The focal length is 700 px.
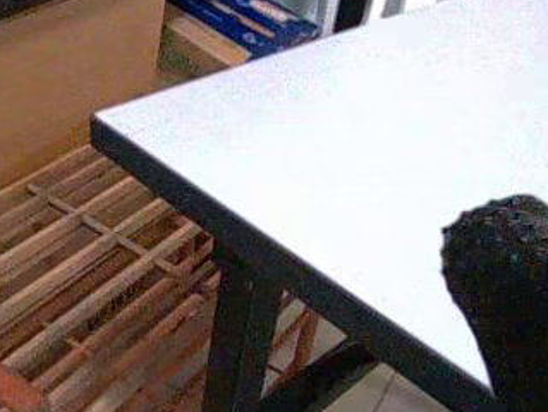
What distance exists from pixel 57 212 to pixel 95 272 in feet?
0.259

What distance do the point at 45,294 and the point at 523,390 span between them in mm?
504

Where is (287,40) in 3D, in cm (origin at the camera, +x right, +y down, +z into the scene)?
(1.9, -23.8, 99.7)

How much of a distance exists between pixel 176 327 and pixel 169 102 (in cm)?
26.7

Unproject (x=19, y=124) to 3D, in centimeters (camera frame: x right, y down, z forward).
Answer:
(-26.1, -8.4, 68.3)

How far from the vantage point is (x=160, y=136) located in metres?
0.323

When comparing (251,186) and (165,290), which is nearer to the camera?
(251,186)

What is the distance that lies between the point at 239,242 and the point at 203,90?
0.370 feet

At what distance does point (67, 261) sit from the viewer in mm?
569

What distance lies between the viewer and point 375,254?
10.76 inches

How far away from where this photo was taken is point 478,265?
0.330 feet

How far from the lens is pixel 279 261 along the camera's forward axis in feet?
0.897

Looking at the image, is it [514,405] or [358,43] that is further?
[358,43]

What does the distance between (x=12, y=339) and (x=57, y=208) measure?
14.9cm

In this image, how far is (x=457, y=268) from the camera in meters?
0.106

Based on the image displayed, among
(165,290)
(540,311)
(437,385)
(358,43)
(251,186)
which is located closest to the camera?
(540,311)

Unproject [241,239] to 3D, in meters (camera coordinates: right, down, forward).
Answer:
(-0.014, 0.014, 0.286)

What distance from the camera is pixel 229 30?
3.179 ft

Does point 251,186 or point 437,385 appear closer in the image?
point 437,385

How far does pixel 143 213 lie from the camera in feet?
2.089

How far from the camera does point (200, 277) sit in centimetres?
58.4

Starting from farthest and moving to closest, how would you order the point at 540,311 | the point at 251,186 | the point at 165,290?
the point at 165,290
the point at 251,186
the point at 540,311

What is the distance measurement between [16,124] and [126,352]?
0.288 m
